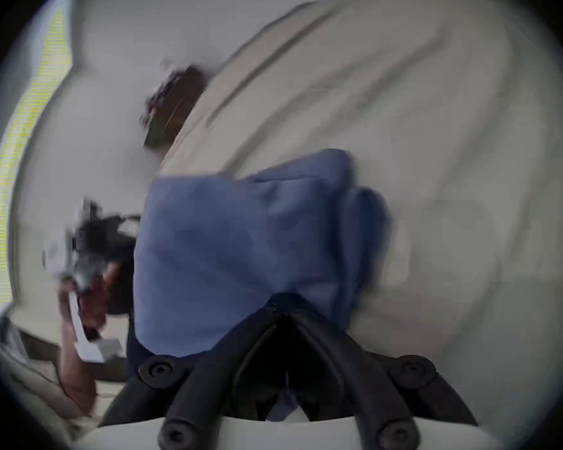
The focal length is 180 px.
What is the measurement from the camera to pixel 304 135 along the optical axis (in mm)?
145

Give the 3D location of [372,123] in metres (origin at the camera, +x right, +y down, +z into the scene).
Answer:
(0.062, -0.070, 0.103)

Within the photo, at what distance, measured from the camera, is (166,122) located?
112.0 centimetres

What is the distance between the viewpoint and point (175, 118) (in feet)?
3.702

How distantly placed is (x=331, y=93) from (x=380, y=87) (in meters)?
0.050

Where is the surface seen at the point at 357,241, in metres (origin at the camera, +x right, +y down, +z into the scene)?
(0.041, 0.009, 0.093)

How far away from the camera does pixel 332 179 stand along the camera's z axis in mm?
107

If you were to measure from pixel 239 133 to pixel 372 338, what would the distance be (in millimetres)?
277

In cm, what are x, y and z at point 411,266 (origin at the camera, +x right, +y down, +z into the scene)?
(6.5, 2.1, 7.5)

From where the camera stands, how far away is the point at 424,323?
0.062 meters

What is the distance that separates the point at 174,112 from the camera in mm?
1110

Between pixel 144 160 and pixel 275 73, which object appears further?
pixel 144 160

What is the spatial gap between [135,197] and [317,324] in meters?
2.399

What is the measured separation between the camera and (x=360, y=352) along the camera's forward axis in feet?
0.174

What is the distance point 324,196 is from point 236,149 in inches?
6.90

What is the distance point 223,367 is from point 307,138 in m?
0.160

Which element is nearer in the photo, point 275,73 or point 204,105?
point 275,73

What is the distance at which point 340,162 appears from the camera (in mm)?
108

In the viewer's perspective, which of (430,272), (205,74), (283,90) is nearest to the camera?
(430,272)

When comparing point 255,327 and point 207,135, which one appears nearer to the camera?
point 255,327

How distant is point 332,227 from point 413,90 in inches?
4.67

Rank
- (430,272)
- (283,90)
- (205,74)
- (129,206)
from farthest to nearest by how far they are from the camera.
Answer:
(129,206) → (205,74) → (283,90) → (430,272)

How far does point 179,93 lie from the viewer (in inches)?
43.23
